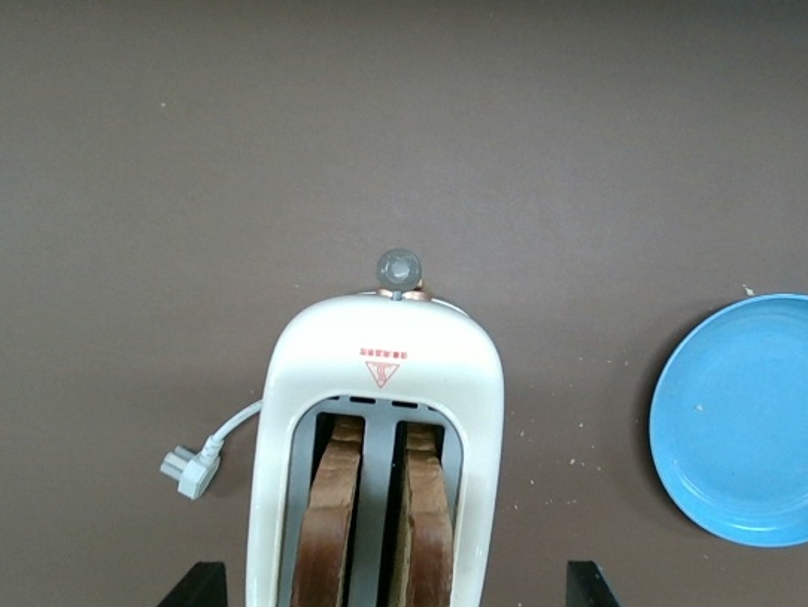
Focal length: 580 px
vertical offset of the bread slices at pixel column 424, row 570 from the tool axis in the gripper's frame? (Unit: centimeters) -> In the gripper's frame, the vertical correction needed to align with the bread slices at pixel column 424, row 570 is 2.2 centimeters down.
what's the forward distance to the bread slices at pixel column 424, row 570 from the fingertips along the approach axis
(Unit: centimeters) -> The bread slices at pixel column 424, row 570 is 4.9 centimeters ahead.
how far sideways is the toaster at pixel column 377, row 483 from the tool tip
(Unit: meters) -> 0.019 meters to the left to line up with the toaster at pixel column 377, row 483.
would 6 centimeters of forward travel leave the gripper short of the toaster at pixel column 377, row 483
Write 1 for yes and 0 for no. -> 1
